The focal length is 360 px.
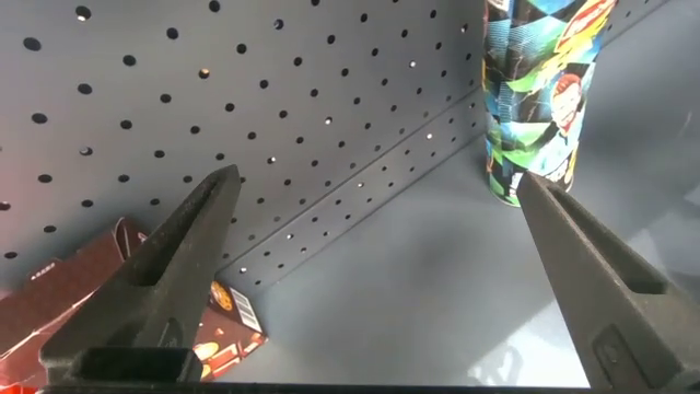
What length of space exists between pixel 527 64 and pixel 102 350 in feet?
0.692

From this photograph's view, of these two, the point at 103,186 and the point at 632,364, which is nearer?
the point at 632,364

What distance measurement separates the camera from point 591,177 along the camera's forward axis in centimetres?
29.5

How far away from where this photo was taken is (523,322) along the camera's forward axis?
243mm

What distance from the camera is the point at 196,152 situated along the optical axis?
0.206 metres

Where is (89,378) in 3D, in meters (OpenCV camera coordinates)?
(-0.044, 0.030, 0.061)

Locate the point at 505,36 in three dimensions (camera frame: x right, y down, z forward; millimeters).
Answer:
(80, -84, 182)

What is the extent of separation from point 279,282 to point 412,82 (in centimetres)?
19.6

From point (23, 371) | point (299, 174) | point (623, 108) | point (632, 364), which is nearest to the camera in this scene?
point (632, 364)

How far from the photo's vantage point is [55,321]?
0.160 metres

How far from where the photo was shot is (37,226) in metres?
0.180

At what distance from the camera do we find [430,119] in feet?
0.962

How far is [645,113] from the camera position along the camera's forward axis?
0.322m

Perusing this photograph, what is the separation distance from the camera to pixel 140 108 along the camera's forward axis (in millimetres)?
177

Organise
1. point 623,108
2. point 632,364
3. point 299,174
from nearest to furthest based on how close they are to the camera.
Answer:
point 632,364
point 299,174
point 623,108

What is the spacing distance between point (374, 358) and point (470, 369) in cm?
6.5

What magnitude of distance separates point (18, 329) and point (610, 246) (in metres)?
0.234

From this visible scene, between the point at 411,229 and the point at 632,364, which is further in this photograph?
the point at 411,229

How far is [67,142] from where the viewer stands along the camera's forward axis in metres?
0.168

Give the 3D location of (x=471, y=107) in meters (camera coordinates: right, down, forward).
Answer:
(0.107, -0.083, 0.314)

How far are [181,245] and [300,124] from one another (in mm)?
157

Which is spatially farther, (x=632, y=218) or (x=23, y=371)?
(x=632, y=218)

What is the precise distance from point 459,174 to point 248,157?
192 mm
